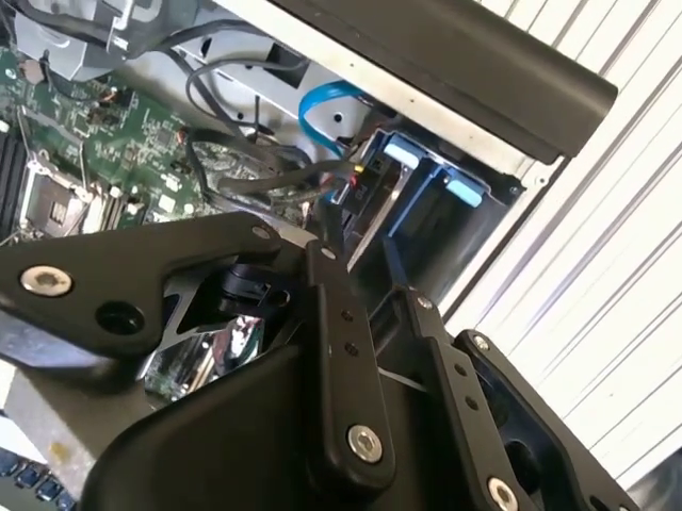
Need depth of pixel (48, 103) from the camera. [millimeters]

365 millimeters

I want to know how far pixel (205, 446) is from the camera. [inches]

2.5 inches

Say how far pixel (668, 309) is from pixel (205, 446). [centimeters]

39.2 centimeters

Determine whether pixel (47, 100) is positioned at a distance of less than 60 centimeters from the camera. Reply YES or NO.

YES

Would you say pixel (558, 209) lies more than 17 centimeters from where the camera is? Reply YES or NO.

YES

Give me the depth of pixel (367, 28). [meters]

0.163 meters

